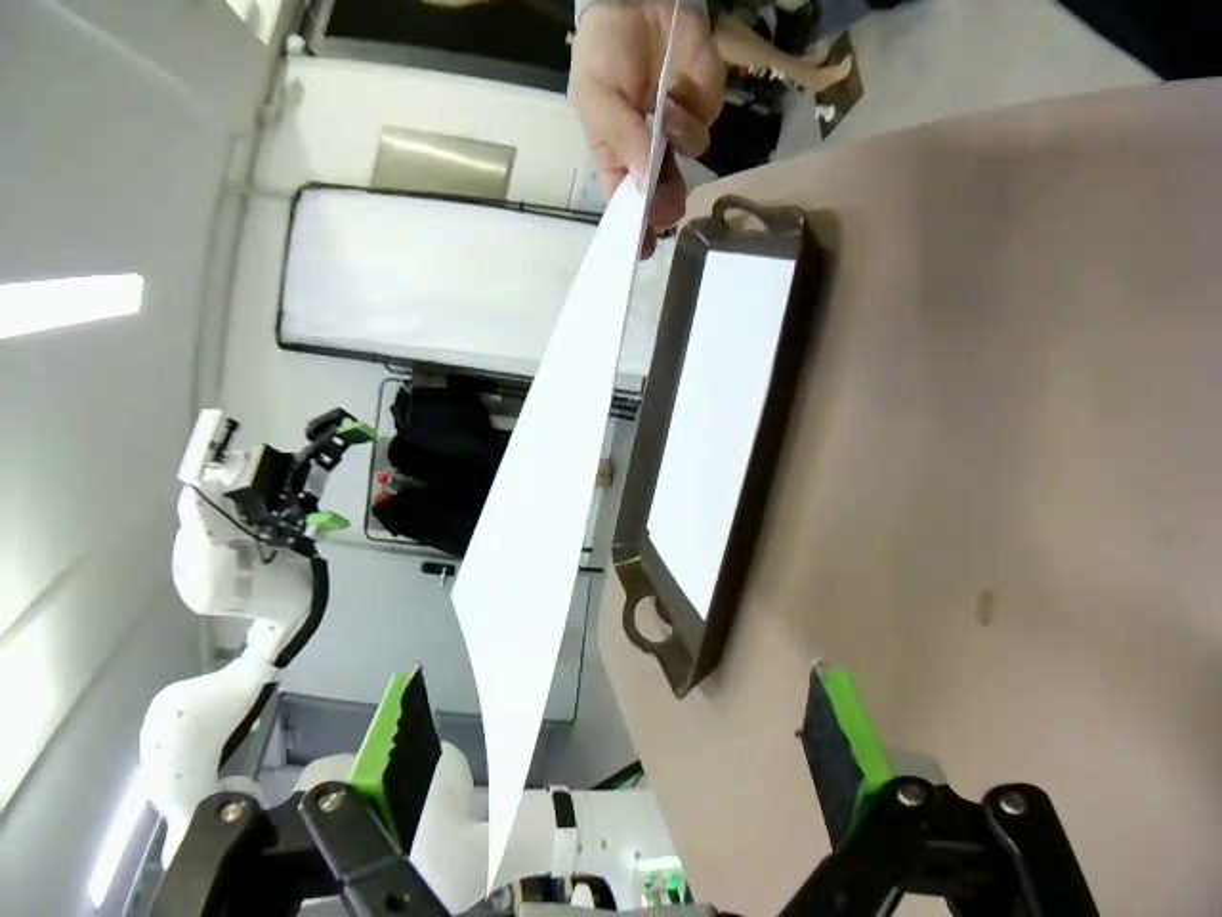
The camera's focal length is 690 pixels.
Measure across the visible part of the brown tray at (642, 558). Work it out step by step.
Real span: about 39.7 cm
Opposite edges: (659, 663), (763, 206)
Apparent span = sqrt((763 - 659)^2 + (663 - 206)^2) = 469 px
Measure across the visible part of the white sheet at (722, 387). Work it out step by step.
Real span: about 30.1 cm
Opposite edges: (678, 584), (752, 257)
Apparent span = sqrt((752 - 678)^2 + (584 - 257)^2) = 335 px
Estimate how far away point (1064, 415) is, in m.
0.24
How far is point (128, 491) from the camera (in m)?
2.82
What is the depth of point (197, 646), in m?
3.84
